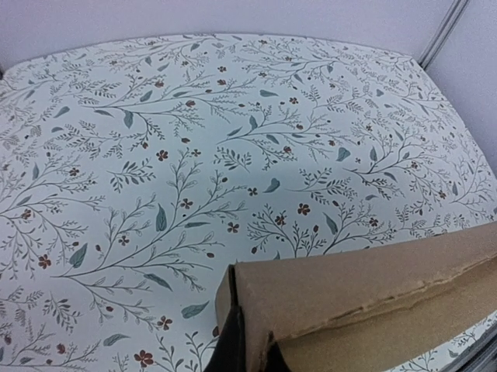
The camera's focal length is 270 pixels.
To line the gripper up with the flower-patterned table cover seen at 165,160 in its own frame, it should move 10.8 cm left and 3.0 cm down.
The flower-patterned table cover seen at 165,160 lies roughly 28.0 cm from the fingertips.
